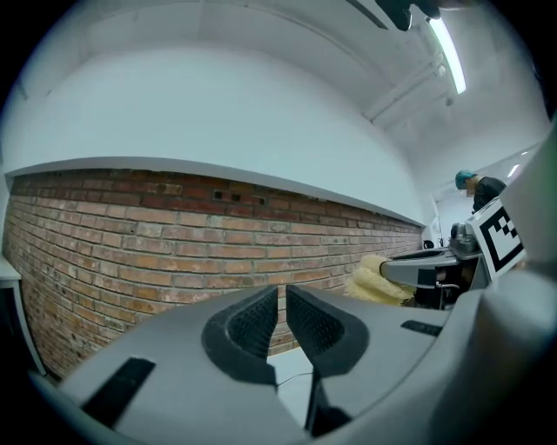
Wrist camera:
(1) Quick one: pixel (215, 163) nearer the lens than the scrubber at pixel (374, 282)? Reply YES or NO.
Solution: NO
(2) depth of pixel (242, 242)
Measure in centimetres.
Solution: 51.7 centimetres
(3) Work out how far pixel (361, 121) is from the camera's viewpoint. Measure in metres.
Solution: 1.145 metres
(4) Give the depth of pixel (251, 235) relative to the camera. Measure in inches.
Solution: 21.1 inches
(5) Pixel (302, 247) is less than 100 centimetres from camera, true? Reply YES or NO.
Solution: YES
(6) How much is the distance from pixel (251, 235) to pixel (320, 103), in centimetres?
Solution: 113.3 centimetres
